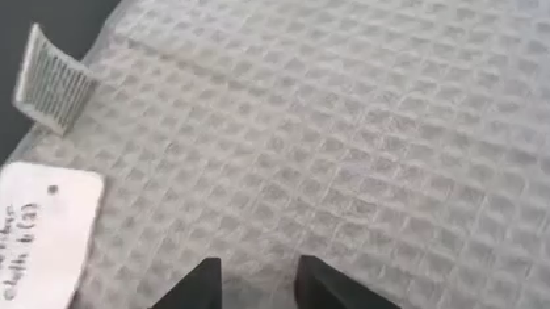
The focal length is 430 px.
- If I flick the cloth at (370, 116) sideways toward whichever left-or-right border of the image is closest, does it go left or right?
- right
- On which side of the white tag at (46, 199), left or right as the camera sees it, should a brace go so it doesn't tip when the gripper pushes it sideways?
- left
- If a vertical line through the gripper splits the frame and I delete the piece lacking the white tag at (46, 199), is it the right or left piece that gets deleted?
- right
